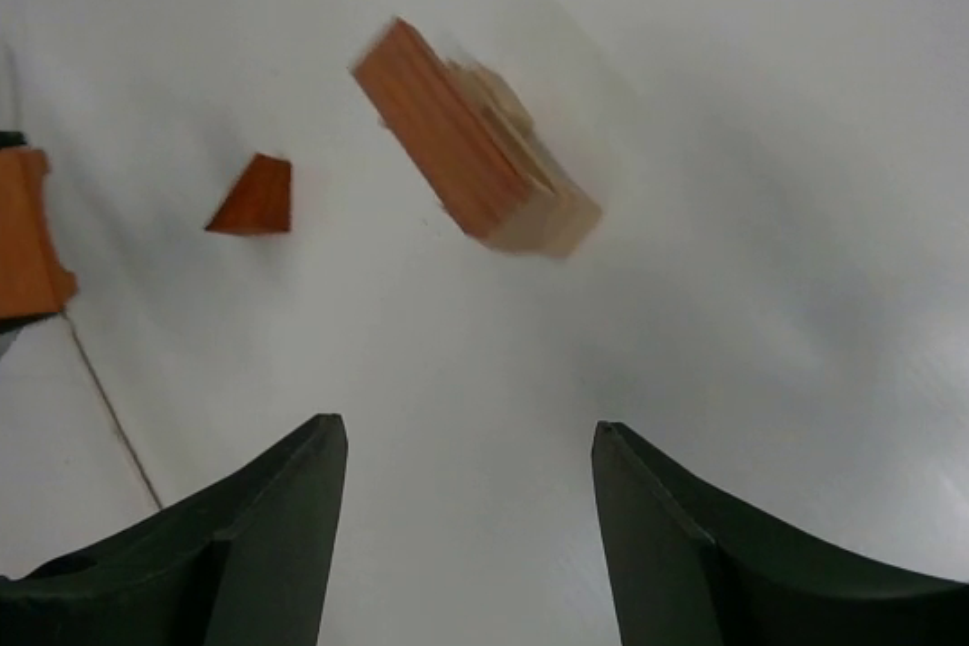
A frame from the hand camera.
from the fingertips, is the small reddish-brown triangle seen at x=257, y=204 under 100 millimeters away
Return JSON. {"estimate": false}
